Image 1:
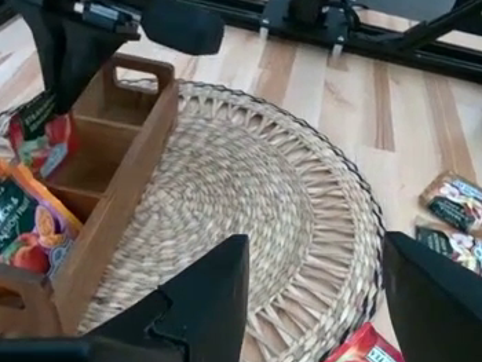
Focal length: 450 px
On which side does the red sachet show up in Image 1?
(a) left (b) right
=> a
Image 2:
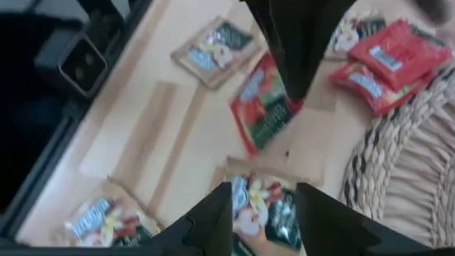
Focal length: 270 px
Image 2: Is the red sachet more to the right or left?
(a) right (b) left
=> a
